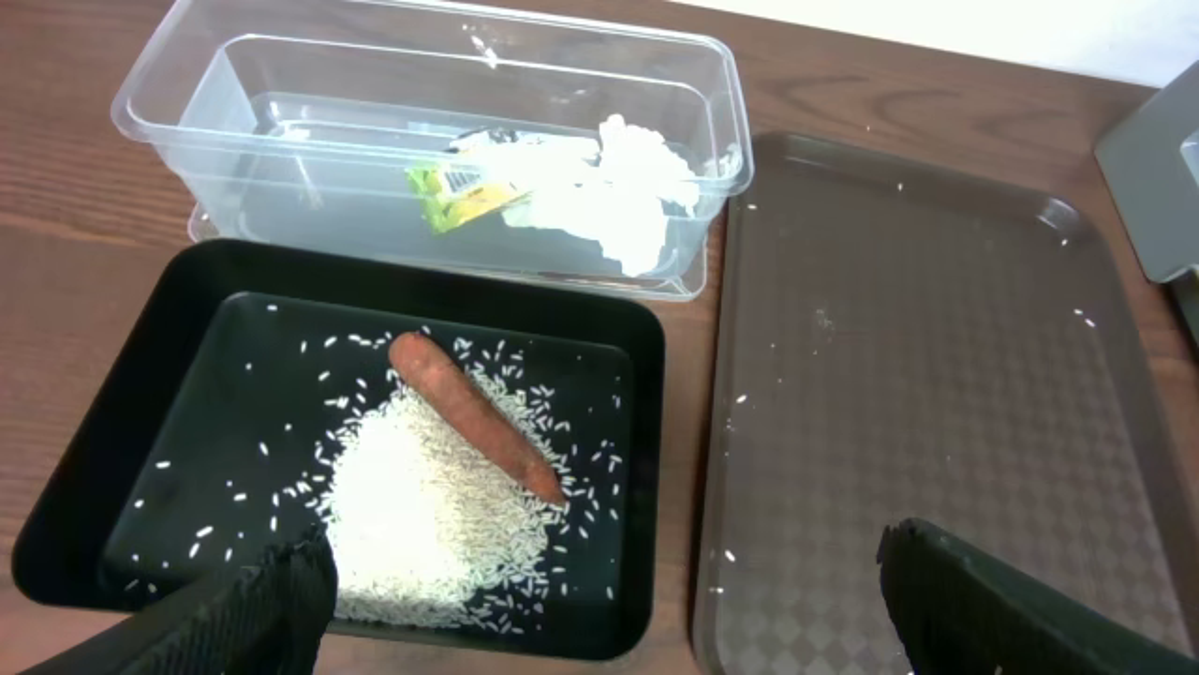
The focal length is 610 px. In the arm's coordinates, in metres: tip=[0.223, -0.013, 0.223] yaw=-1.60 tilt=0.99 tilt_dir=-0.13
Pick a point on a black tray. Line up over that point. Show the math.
Black tray: pixel (248, 299)
Where the gripper would land: (526, 644)
Gap right in the picture ≈ -0.177 m
Gap up in the picture ≈ 0.179 m
Picture right, in the arm's axes = (cos(yaw), sin(yaw)) = (cos(-1.60), sin(-1.60)) = (-0.029, -1.000)
Picture up, in the arm's axes = (-sin(yaw), cos(yaw)) = (1.000, -0.029)
Move = gap right × picture right + gap up × picture up = -0.177 × (-0.029, -1.000) + 0.179 × (1.000, -0.029) = (0.184, 0.172) m
Goal = tip + move = (0.223, -0.013) + (0.184, 0.172) = (0.407, 0.159) m
Length of the move = √(0.184² + 0.172²) = 0.252 m
Lined up already (within 0.02 m)? 0.252 ≥ 0.02, so no
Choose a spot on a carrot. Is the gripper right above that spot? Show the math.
Carrot: pixel (422, 364)
Where the gripper would land: (526, 644)
Gap right in the picture ≈ -0.066 m
Gap up in the picture ≈ 0.129 m
Picture right, in the arm's axes = (cos(yaw), sin(yaw)) = (cos(-1.60), sin(-1.60)) = (-0.029, -1.000)
Picture up, in the arm's axes = (-sin(yaw), cos(yaw)) = (1.000, -0.029)
Move = gap right × picture right + gap up × picture up = -0.066 × (-0.029, -1.000) + 0.129 × (1.000, -0.029) = (0.131, 0.062) m
Goal = tip + move = (0.223, -0.013) + (0.131, 0.062) = (0.354, 0.049) m
Length of the move = √(0.131² + 0.062²) = 0.145 m
Lined up (within 0.02 m)? 0.145 ≥ 0.02, so no
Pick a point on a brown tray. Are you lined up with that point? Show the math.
Brown tray: pixel (933, 394)
Where the gripper would land: (526, 644)
Gap right in the picture ≈ 0.251 m
Gap up in the picture ≈ 0.149 m
Picture right, in the arm's axes = (cos(yaw), sin(yaw)) = (cos(-1.60), sin(-1.60)) = (-0.029, -1.000)
Picture up, in the arm's axes = (-sin(yaw), cos(yaw)) = (1.000, -0.029)
Move = gap right × picture right + gap up × picture up = 0.251 × (-0.029, -1.000) + 0.149 × (1.000, -0.029) = (0.142, -0.255) m
Goal = tip + move = (0.223, -0.013) + (0.142, -0.255) = (0.365, -0.268) m
Length of the move = √(0.142² + (-0.255)²) = 0.292 m
Lined up (within 0.02 m)? 0.292 ≥ 0.02, so no
